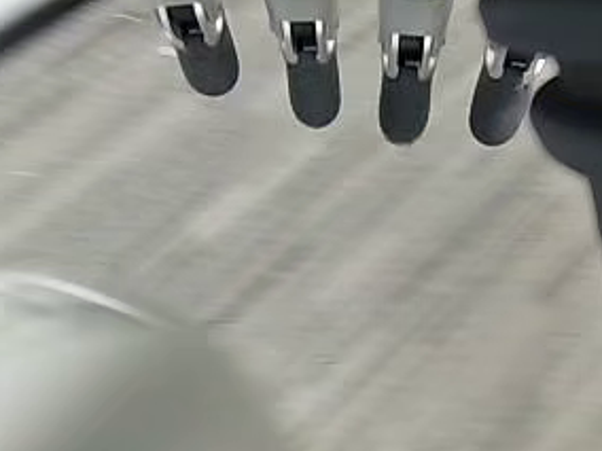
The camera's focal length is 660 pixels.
From where this photo was taken, how far away is the spot at [189, 149], in m? Return JSON.
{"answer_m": 0.700}
Let me know the depth of the spot at [452, 325]. Report lengths in m. Return JSON.
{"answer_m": 0.676}
Tell me the distance from the viewpoint to the spot at [579, 310]. Report lengths in m. Return JSON.
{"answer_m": 0.707}
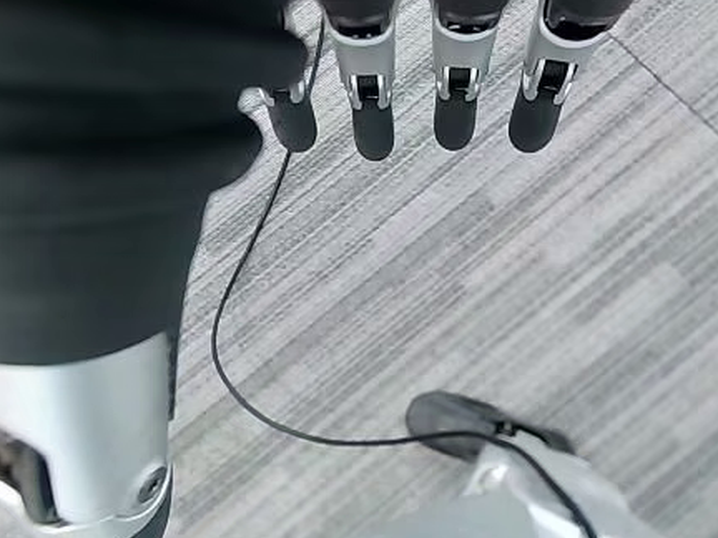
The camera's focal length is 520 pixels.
From where this photo was taken, how far away is the spot at [172, 186], in m? Return JSON.
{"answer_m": 0.059}
Let me know the depth of the spot at [479, 29]. Report lengths in m. Return JSON.
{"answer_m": 0.140}
Tell me the distance from the viewpoint to the spot at [675, 364]. Report lengths in m. Return JSON.
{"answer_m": 0.567}
